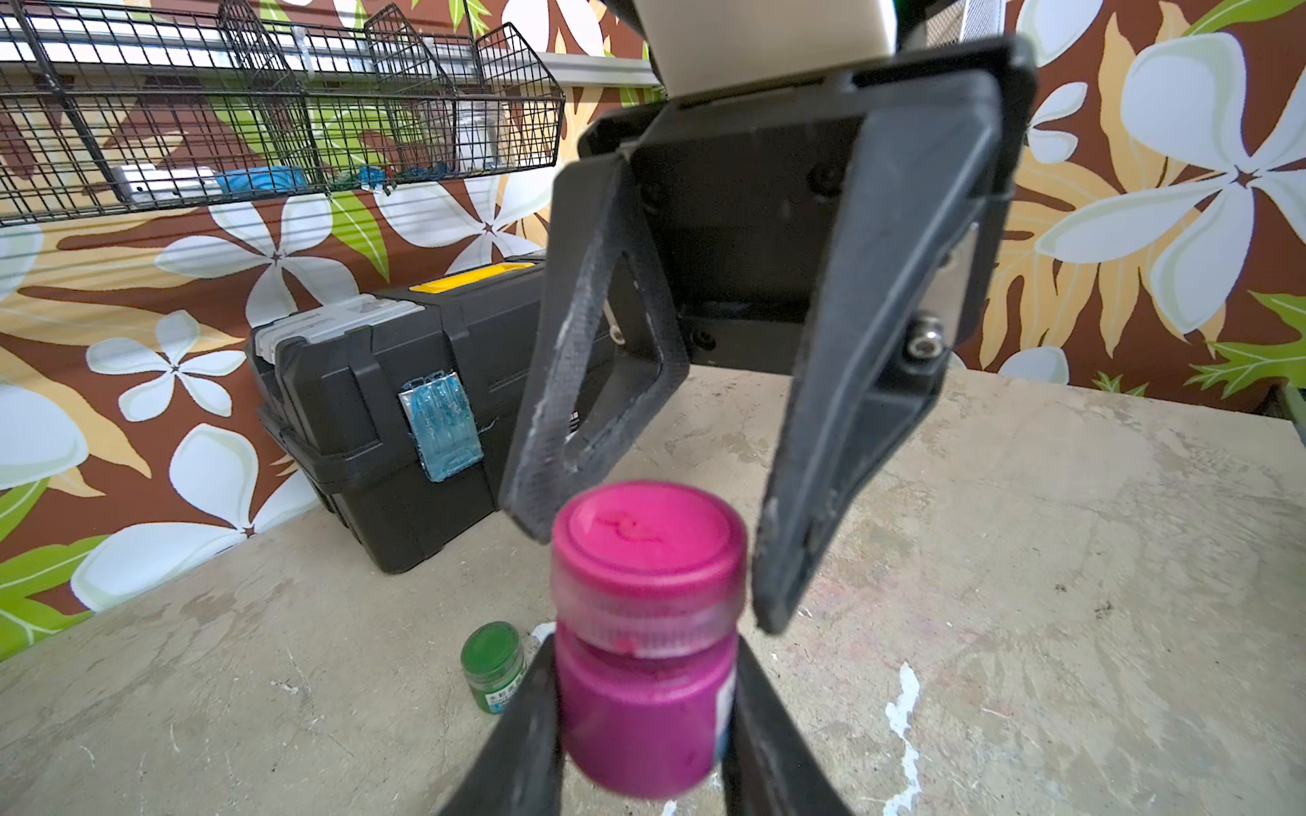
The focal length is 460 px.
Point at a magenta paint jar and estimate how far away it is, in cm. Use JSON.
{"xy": [650, 542], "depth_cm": 7.2}
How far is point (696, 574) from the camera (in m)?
0.06
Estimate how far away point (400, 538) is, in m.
0.36
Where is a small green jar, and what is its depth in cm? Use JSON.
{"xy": [492, 650], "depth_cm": 26.5}
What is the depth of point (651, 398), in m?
0.13
